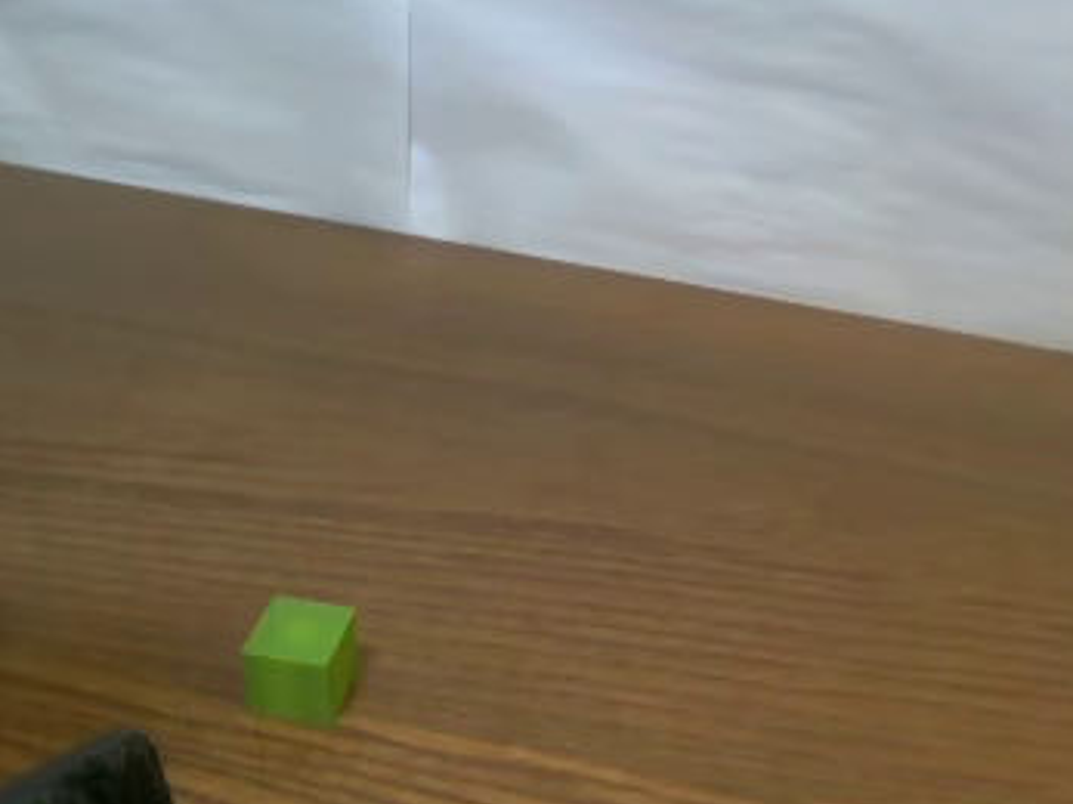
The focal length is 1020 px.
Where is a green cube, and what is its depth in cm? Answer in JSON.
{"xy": [301, 657], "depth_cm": 30.4}
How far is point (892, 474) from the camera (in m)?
0.483
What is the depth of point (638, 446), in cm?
47.3
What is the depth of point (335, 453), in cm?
43.5
